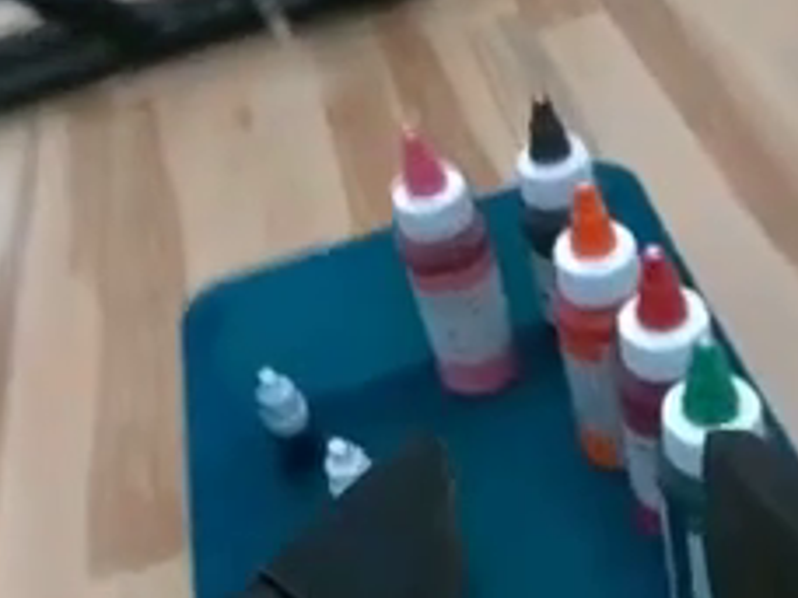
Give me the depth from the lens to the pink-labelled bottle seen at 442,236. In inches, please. about 16.2 inches
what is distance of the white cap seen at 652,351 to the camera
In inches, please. about 13.1 inches
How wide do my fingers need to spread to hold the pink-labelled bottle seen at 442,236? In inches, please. about 1.3 inches
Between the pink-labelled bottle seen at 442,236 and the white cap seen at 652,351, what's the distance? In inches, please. about 4.3 inches
